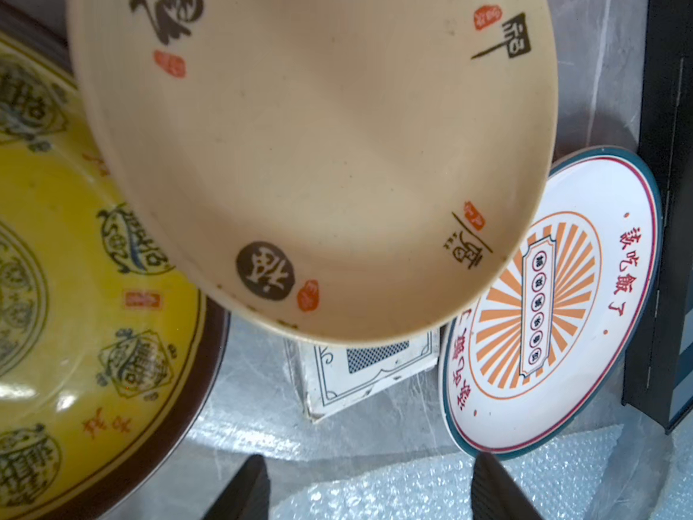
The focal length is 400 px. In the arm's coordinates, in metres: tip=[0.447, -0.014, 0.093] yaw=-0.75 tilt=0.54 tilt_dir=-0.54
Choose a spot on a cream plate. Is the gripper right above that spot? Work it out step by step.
Cream plate: pixel (312, 51)
Spot straight below the gripper: (293, 351)
Offset right in the picture ≈ 0.017 m
Offset up in the picture ≈ 0.091 m
Picture right, in the arm's axes = (cos(yaw), sin(yaw)) = (cos(-0.75), sin(-0.75)) = (0.732, -0.682)
Picture up, in the arm's axes = (-sin(yaw), cos(yaw)) = (0.682, 0.732)
Move = offset right * picture right + offset up * picture up = 0.017 * (0.732, -0.682) + 0.091 * (0.682, 0.732) = (0.075, 0.055) m
Goal = tip + move = (0.447, -0.014) + (0.075, 0.055) = (0.522, 0.041) m
Distance to move = sqrt(0.075^2 + 0.055^2) = 0.093 m
Lined up (within 0.02 m)? 0.093 >= 0.02, so no
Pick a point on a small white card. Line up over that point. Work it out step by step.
Small white card: pixel (340, 375)
Spot straight below the gripper: (293, 351)
Offset right in the picture ≈ 0.017 m
Offset up in the picture ≈ -0.015 m
Picture right, in the arm's axes = (cos(yaw), sin(yaw)) = (cos(-0.75), sin(-0.75)) = (0.732, -0.682)
Picture up, in the arm's axes = (-sin(yaw), cos(yaw)) = (0.682, 0.732)
Move = offset right * picture right + offset up * picture up = 0.017 * (0.732, -0.682) + (-0.015) * (0.682, 0.732) = (0.002, -0.023) m
Goal = tip + move = (0.447, -0.014) + (0.002, -0.023) = (0.449, -0.037) m
Distance to move = sqrt(0.002^2 + (-0.023)^2) = 0.023 m
Lined up already (within 0.02 m)? 0.023 >= 0.02, so no
